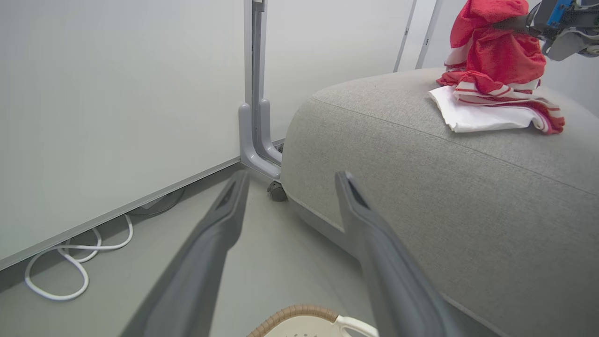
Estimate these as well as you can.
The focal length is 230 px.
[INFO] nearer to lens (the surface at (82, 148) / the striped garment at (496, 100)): striped garment at (496, 100)
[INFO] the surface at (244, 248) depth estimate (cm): 52
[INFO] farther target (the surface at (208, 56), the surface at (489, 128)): surface at (208, 56)
